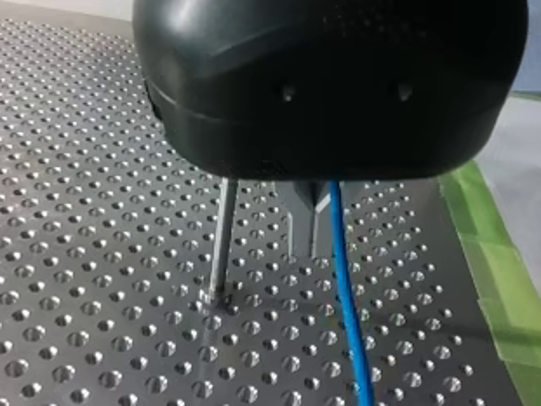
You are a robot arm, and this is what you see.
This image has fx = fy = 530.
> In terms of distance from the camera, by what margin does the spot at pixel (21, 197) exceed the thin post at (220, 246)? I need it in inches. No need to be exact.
3
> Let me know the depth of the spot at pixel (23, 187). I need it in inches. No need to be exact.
13
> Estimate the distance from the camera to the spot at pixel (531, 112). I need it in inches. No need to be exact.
25
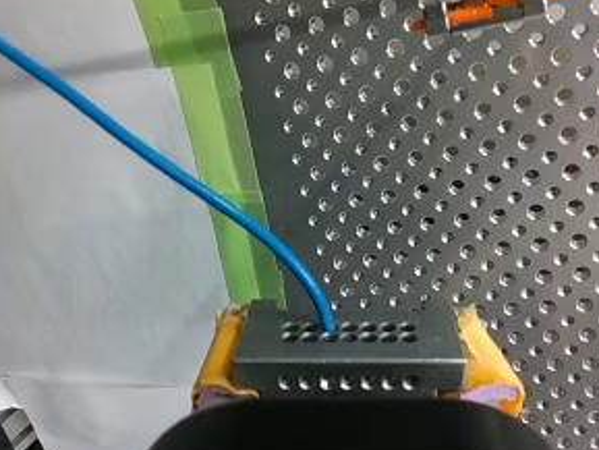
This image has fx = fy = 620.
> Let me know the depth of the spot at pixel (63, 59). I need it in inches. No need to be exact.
16
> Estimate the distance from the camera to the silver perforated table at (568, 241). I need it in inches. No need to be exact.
13
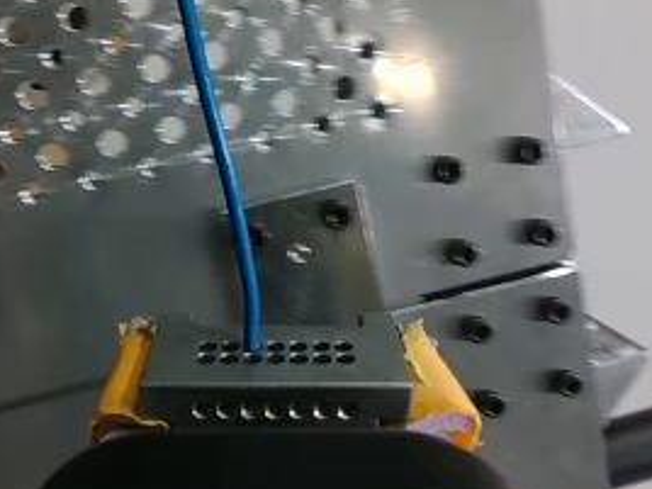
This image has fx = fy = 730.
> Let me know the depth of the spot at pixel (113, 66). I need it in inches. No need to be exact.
9
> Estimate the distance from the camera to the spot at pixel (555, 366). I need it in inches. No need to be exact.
11
